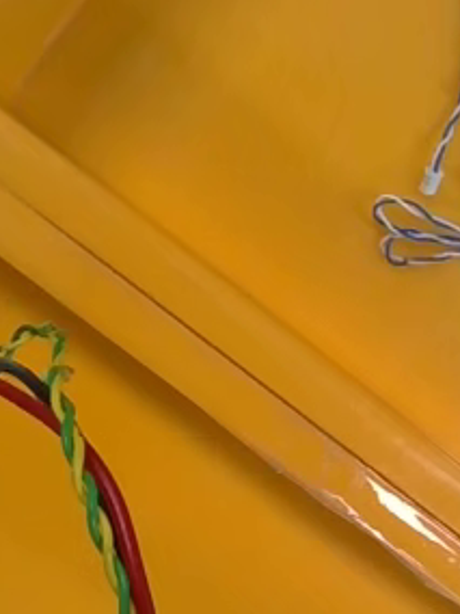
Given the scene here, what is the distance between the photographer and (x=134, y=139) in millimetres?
294

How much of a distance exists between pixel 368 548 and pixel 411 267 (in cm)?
10.2

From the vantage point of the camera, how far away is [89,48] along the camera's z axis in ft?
0.95

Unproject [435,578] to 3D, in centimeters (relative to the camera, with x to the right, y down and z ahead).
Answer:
(6.0, 8.0, 24.7)

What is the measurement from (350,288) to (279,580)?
0.356 ft

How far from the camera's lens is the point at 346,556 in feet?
1.01

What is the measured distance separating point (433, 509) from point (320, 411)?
0.145ft

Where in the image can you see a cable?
[104, 543]

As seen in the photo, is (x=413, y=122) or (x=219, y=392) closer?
(x=219, y=392)

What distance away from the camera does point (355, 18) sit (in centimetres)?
29.9

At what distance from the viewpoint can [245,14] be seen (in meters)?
0.30

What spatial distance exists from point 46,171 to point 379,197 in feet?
0.40

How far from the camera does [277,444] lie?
9.41 inches

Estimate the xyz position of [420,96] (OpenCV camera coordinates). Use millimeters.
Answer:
(63, -69, 303)

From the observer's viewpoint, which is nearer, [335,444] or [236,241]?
[335,444]

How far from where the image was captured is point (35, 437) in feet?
0.96

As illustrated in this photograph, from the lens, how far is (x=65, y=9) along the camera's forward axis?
0.937 ft
